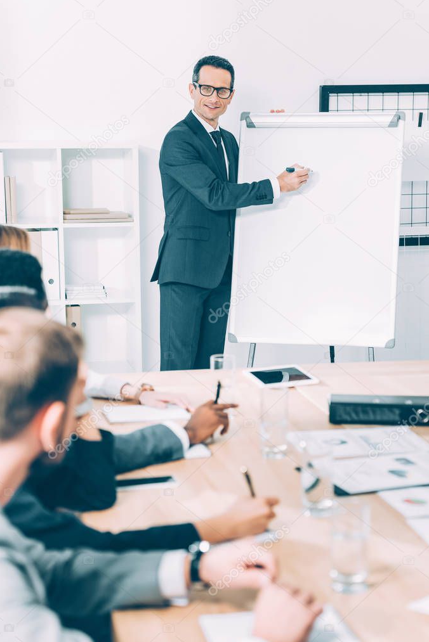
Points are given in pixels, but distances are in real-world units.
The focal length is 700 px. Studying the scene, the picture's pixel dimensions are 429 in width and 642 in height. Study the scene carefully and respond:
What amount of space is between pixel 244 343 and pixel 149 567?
9.54 ft

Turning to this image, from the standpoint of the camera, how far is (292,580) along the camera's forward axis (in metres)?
1.04

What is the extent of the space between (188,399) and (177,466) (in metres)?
0.43

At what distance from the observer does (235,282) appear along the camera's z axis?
311 cm

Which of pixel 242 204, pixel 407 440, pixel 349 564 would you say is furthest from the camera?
pixel 242 204

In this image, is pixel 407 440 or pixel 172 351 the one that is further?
pixel 172 351

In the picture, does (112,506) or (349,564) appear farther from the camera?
(112,506)

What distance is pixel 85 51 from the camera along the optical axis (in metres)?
3.47

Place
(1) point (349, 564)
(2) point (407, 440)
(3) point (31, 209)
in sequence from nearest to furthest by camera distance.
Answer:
(1) point (349, 564), (2) point (407, 440), (3) point (31, 209)

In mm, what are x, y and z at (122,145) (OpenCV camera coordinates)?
(-442, -841, 3355)

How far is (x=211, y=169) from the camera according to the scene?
3.09 metres

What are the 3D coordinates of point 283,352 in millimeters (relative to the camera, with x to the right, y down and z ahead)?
(391, 175, 3945)

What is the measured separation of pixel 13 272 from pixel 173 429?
20.4 inches

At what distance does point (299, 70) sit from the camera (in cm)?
370

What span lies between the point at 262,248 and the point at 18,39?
159 centimetres

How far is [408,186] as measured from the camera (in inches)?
153

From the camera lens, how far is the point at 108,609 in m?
0.99

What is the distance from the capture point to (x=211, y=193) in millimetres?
2954

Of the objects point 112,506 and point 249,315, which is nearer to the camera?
point 112,506

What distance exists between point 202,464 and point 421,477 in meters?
0.45

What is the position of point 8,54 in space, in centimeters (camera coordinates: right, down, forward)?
(-100, -129, 339)

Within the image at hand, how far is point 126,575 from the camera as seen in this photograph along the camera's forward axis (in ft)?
3.32

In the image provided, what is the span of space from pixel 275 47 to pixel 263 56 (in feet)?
0.25
